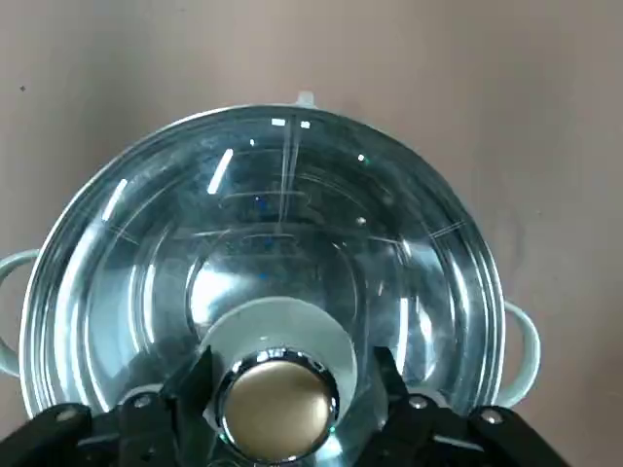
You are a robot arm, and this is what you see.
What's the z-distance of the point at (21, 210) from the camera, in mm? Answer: about 301 millimetres
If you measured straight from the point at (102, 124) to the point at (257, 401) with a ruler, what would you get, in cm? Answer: about 27.9 centimetres
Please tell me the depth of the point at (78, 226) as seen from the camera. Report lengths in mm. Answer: about 176 millimetres
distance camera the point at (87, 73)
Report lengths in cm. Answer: about 30.1 centimetres
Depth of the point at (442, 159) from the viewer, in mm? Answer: about 338 millimetres
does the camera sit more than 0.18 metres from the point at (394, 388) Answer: no
